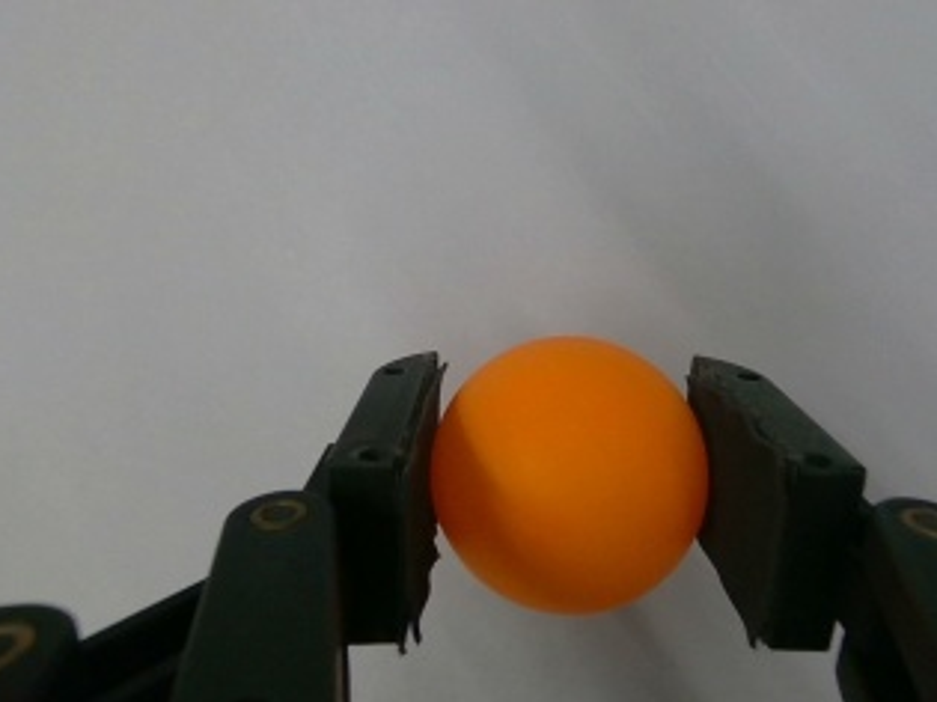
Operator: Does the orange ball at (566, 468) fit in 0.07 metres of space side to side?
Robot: yep
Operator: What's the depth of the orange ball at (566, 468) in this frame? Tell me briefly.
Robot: In this image, the depth of the orange ball at (566, 468) is roughly 7.8 centimetres.
